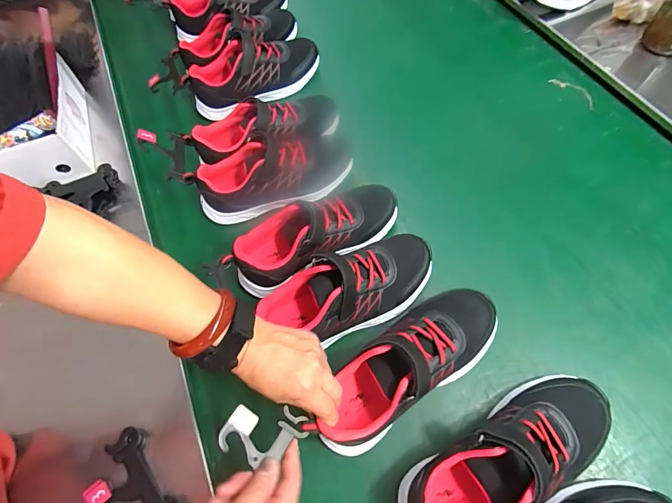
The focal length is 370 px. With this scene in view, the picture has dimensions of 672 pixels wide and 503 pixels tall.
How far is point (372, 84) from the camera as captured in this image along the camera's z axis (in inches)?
34.06

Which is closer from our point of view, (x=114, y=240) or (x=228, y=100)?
(x=114, y=240)

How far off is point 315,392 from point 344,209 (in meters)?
0.241

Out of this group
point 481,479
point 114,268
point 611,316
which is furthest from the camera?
point 611,316

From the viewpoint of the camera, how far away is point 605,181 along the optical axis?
0.570 m

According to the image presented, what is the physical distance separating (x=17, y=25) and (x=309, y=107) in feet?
3.211

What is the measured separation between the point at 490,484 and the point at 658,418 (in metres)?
0.221

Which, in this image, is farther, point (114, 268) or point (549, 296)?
point (549, 296)

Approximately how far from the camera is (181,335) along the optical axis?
0.313m

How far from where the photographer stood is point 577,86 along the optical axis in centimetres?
64.3

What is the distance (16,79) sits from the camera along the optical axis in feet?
2.003

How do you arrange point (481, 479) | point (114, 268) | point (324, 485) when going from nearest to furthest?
point (114, 268), point (481, 479), point (324, 485)

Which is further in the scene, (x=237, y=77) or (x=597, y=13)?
(x=597, y=13)

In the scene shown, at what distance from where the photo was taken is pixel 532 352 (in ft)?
1.513

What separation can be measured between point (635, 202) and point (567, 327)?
0.765 ft

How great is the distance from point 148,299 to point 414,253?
1.020 ft

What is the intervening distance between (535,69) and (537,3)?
0.143 m

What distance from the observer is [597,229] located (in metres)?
0.530

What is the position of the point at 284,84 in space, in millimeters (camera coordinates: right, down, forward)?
(-92, -299, 671)

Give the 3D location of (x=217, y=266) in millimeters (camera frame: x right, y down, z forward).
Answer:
(-143, 19, 452)

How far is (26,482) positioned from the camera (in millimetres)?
422

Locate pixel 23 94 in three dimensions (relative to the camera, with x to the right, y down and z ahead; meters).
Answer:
(-0.520, -0.261, 0.623)

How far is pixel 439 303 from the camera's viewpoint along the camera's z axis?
0.426 m
